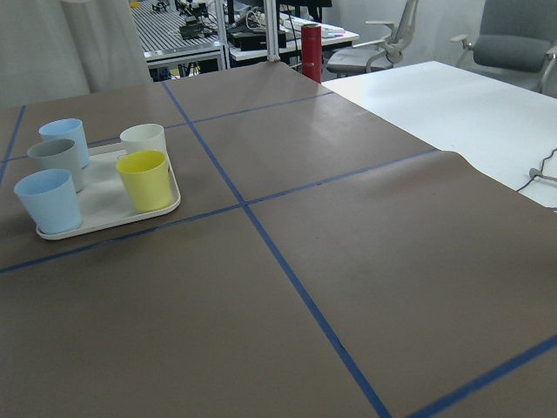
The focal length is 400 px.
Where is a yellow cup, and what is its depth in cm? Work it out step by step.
Pixel: (144, 169)
Opposite edges: (138, 151), (153, 210)
Apparent size = sqrt((153 - 138)^2 + (210 - 151)^2) = 61 px
Real size: about 9.9 cm
Distance = focal length * real size / apparent size = 400 * 9.9 / 61 = 64.9 cm
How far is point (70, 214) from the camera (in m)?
0.60
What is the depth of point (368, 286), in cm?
48.9
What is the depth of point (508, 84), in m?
1.35
